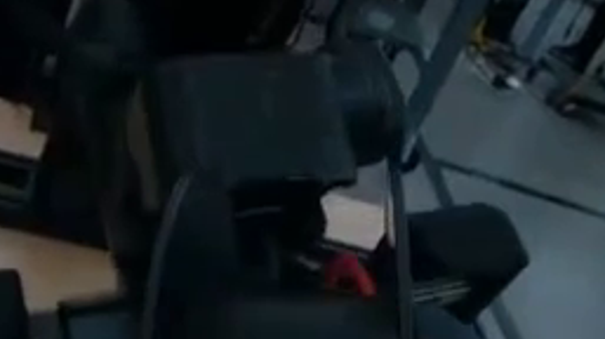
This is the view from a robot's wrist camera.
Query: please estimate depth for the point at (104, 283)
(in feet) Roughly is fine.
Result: 2
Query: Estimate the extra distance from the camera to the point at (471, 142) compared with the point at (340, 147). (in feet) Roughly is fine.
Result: 10
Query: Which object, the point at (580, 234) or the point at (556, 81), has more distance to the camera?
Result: point at (556, 81)
